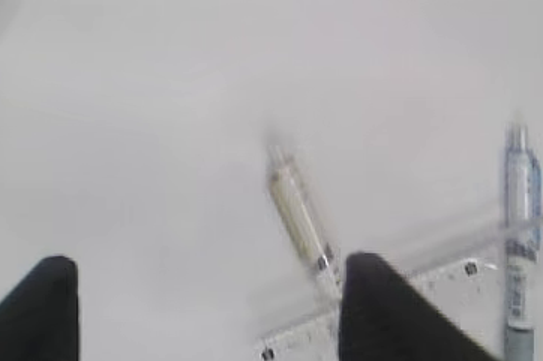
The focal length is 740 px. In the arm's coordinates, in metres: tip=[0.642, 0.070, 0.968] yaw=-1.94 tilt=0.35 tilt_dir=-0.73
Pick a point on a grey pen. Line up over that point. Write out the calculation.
Grey pen: at (521, 183)
Where the gripper would land: (146, 165)
Error right in the picture ≈ 0.169 m
Error up in the picture ≈ -0.008 m
Picture right, in the arm's axes = (cos(yaw), sin(yaw)) = (cos(-1.94), sin(-1.94)) = (-0.361, -0.933)
Picture up, in the arm's axes = (-sin(yaw), cos(yaw)) = (0.933, -0.361)
Move = error right × picture right + error up × picture up = 0.169 × (-0.361, -0.933) + (-0.008) × (0.933, -0.361) = (-0.068, -0.155) m
New position = tip + move = (0.642, 0.070) + (-0.068, -0.155) = (0.574, -0.085) m
Length of the move = √((-0.068)² + (-0.155)²) = 0.169 m
Lined up before the move (within 0.02 m)? 0.169 ≥ 0.02, so no
